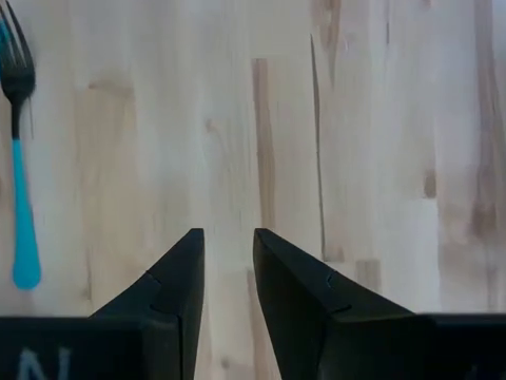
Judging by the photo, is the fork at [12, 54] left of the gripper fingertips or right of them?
left
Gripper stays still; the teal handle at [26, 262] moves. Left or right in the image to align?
right
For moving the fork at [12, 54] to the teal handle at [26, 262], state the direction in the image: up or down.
down
